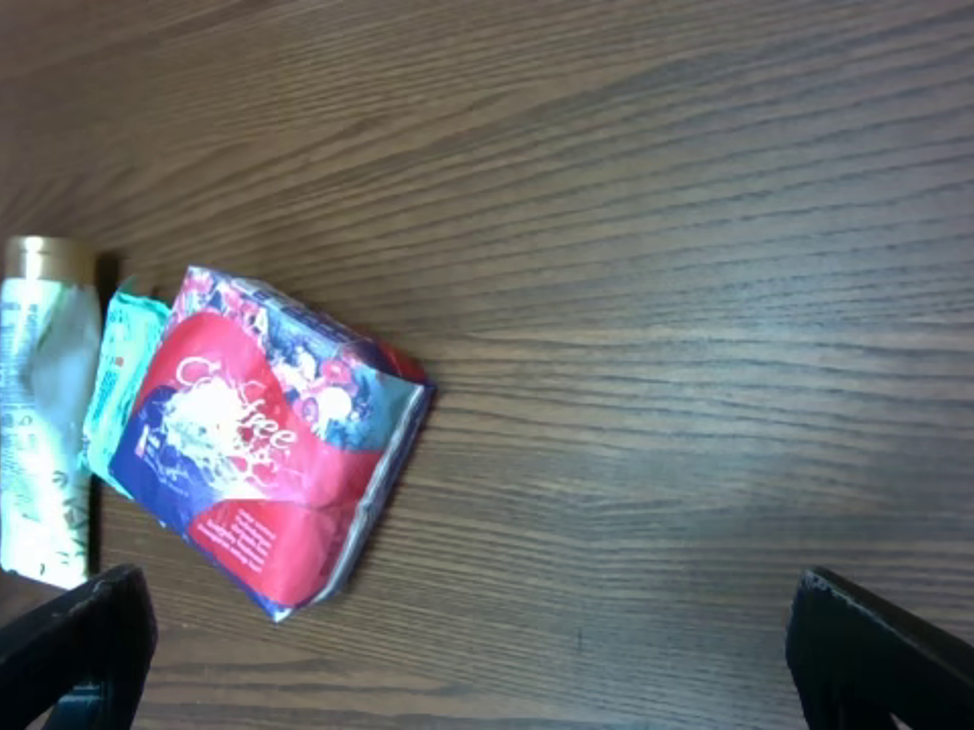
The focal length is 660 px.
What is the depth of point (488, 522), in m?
0.304
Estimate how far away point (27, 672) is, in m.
0.069
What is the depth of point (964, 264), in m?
0.241
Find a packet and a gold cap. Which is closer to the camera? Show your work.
Packet: at (281, 404), depth ≈ 28.5 cm
Gold cap: at (41, 256), depth ≈ 37.3 cm
Comparison: 28.5 < 37.3
Closer to the camera: packet
